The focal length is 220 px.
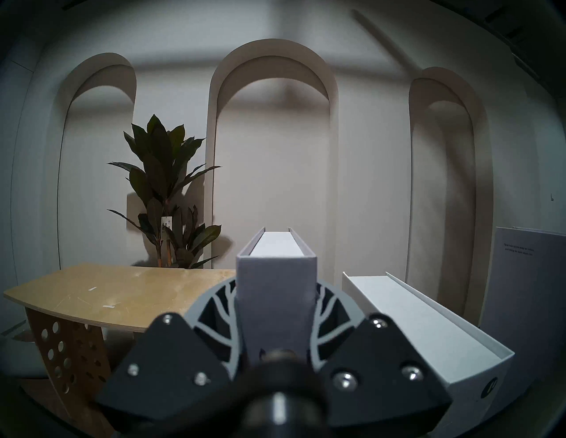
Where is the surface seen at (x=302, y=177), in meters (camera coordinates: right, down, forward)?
(0.166, -0.276, 1.472)

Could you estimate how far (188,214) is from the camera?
117.3 cm

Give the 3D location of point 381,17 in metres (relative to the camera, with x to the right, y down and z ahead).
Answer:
(0.759, -1.479, 1.269)

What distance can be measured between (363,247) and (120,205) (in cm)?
166.6

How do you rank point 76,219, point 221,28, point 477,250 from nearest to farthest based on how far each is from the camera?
point 221,28 → point 76,219 → point 477,250

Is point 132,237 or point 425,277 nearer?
point 132,237

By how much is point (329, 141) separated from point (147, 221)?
1.261 metres

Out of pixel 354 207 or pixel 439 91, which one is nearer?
pixel 354 207

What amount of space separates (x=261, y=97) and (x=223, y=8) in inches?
27.29

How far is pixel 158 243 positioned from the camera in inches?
44.76

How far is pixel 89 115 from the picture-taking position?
1360 mm

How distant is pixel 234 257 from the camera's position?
1.475 metres

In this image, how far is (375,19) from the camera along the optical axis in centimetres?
126.8

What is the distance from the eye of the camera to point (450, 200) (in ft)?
5.033

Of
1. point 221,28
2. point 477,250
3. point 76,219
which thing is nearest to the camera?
point 221,28

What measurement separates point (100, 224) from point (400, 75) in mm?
2352

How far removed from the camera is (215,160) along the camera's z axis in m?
1.442

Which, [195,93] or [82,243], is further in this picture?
[82,243]

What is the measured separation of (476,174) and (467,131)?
368 millimetres

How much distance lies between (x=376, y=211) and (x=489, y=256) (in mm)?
1057

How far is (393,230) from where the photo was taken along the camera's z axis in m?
1.321

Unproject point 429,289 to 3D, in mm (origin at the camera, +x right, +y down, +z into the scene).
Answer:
(1193, 569, 1549)

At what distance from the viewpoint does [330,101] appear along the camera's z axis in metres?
1.418
